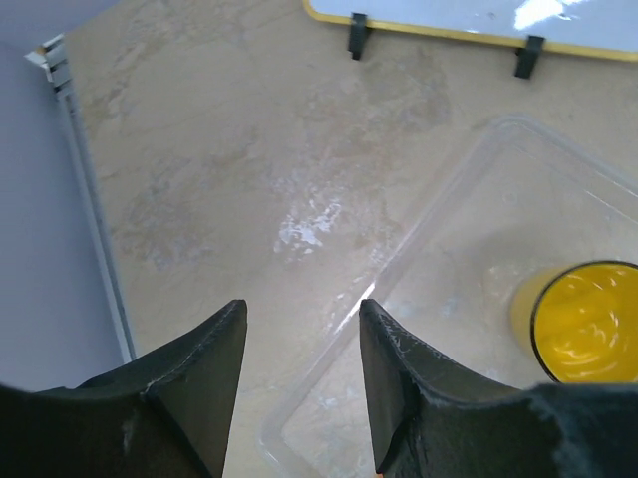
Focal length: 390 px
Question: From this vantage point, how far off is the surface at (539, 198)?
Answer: Approximately 12.8in.

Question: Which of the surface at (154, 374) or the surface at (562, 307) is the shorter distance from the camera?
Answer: I'd say the surface at (154, 374).

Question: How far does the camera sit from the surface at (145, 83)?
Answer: 17.4in or so.

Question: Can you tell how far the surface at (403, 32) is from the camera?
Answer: About 14.4in from the camera.

